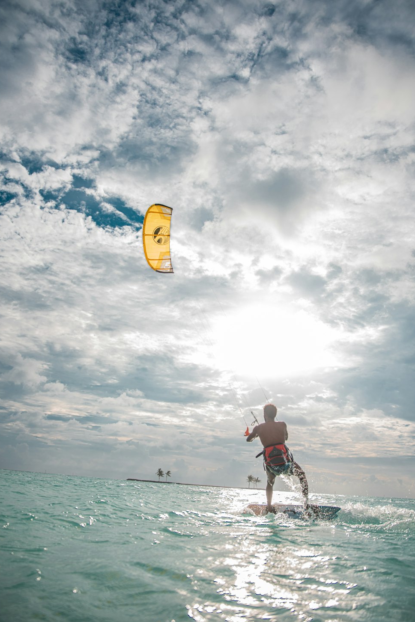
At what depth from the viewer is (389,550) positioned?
621 cm

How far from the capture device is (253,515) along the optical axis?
10.7 meters

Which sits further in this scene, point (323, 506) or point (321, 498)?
point (321, 498)

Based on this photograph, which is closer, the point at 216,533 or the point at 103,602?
the point at 103,602

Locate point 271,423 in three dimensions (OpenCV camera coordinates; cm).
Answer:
(201, 351, 1069)

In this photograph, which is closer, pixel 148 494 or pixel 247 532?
pixel 247 532

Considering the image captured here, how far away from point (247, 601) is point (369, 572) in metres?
2.14

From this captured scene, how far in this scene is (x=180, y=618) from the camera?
10.3ft

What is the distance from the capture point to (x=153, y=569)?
4.56 m

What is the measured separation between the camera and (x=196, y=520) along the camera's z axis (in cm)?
914

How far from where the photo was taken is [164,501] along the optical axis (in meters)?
16.2

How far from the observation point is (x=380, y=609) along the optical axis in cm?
341

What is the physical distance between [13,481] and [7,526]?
78.5ft

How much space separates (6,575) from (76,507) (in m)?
7.70

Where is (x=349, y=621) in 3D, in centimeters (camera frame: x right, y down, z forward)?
(131, 285, 315)

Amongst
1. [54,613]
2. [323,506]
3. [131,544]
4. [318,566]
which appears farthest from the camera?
[323,506]

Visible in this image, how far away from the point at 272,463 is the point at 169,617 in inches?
307

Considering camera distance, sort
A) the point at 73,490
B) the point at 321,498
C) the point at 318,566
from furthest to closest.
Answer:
the point at 321,498
the point at 73,490
the point at 318,566

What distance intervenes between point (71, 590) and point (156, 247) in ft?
48.9

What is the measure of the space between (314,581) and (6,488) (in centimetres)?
1825

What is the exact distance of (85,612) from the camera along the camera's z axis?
3241 millimetres

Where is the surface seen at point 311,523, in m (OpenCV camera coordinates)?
(2.75, 5.59, 8.99)

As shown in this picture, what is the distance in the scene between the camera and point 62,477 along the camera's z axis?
216 ft
